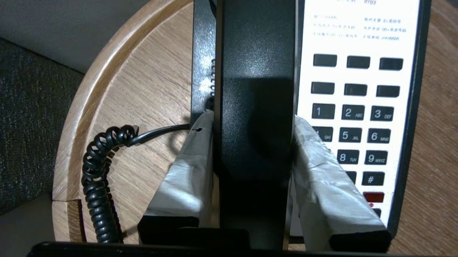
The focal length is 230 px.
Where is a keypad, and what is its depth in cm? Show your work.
Position in the image: (350, 133)
Opposite edges: (339, 134), (361, 135)
Apparent size = sqrt((361 - 339)^2 + (135 - 134)^2) = 22 px
Actual size ≈ 1.5 cm
Depth = focal length * actual size / apparent size = 230 * 1.5 / 22 = 15.7 cm
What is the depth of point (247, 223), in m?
0.118
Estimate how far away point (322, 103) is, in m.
0.155
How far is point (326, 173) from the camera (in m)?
0.094
